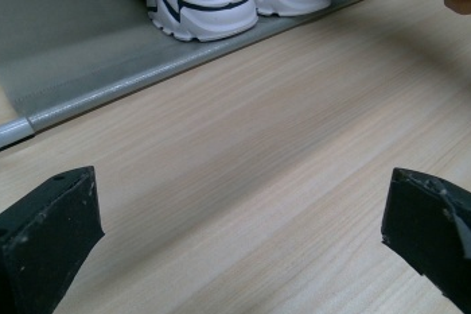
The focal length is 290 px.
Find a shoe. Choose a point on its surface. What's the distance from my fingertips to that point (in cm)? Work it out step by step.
Where the fingertips would meet: pixel (238, 181), depth ~ 11.4 cm
Shoe: pixel (206, 20), depth ~ 21.8 cm
Ahead = object depth - fingertip depth = 21.8 - 11.4 = 10.4 cm
Right of the fingertips ~ -1.5 cm
Down from the fingertips ~ -11.3 cm
Total distance = sqrt(ahead**2 + right**2 + down**2) = sqrt(10.4**2 + (-1.5)**2 + (-11.3)**2) = 15.4 cm
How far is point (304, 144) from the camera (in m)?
0.20
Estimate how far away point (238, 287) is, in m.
0.14
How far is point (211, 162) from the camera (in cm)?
18.0
